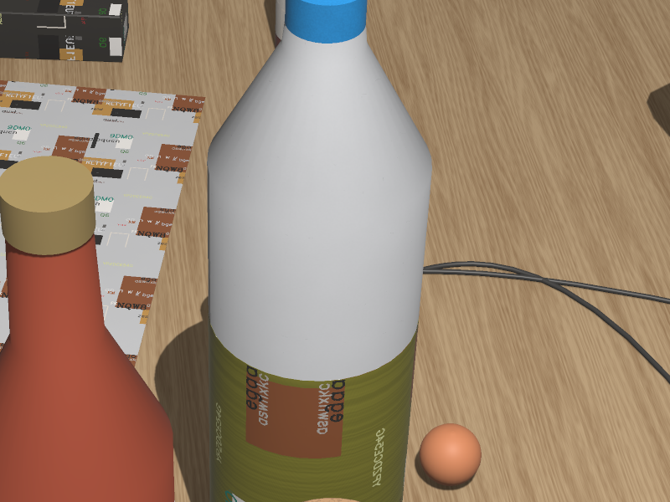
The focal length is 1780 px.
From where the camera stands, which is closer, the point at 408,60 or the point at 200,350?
the point at 200,350

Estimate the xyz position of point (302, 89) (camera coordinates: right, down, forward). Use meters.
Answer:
(-0.012, -0.059, 0.651)

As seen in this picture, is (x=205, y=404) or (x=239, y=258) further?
(x=205, y=404)

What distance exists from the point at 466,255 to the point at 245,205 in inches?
14.65

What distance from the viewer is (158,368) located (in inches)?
36.92

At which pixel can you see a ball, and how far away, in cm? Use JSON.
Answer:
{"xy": [450, 454], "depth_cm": 85.9}

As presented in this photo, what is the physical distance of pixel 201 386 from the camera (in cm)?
92.8

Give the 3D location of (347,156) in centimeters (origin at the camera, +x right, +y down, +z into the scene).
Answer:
(0.4, -3.5, 65.6)

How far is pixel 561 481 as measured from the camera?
0.885 metres

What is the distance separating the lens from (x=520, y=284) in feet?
3.292

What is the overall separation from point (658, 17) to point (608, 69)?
8.1 cm

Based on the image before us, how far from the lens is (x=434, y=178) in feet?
3.539

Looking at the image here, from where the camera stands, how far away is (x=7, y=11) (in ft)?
3.750

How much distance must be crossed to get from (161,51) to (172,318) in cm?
27.0

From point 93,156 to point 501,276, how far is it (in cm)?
26.4

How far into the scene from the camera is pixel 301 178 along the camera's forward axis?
65.7cm

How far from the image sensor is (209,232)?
0.702m

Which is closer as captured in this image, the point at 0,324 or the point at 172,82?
the point at 0,324
